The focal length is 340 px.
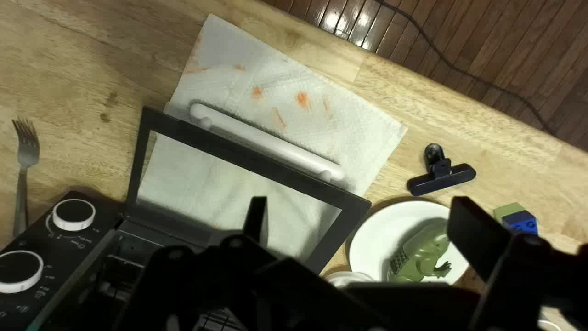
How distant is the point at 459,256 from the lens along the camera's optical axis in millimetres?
470

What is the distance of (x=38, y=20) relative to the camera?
38.5 centimetres

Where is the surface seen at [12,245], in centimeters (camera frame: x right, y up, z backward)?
(-29.0, -8.0, -34.5)

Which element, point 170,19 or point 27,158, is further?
point 27,158

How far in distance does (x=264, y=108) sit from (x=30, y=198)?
36.4 centimetres

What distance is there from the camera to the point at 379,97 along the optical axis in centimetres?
40.9

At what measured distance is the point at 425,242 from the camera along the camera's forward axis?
0.443 metres

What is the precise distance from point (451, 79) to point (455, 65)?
0.176ft

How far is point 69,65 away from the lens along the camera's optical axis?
404 mm

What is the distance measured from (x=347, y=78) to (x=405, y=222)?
0.214m

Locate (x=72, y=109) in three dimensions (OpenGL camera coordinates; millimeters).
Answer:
(-282, 74, -426)

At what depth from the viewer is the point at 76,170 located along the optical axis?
46.0 centimetres

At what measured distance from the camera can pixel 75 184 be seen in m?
0.468

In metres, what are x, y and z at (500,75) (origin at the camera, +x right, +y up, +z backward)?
(0.810, 0.367, -1.338)

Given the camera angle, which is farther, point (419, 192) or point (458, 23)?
point (458, 23)

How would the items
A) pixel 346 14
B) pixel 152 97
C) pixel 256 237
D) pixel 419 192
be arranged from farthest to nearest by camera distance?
pixel 346 14 → pixel 419 192 → pixel 152 97 → pixel 256 237

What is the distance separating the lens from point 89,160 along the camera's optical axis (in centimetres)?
45.4

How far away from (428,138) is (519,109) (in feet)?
4.070

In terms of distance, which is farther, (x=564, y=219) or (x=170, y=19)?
(x=564, y=219)

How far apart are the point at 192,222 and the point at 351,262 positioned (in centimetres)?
23.4

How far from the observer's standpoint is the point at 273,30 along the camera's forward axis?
382mm

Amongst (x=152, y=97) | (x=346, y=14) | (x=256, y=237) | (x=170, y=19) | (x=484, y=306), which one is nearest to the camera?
(x=484, y=306)

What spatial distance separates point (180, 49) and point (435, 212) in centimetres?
38.5
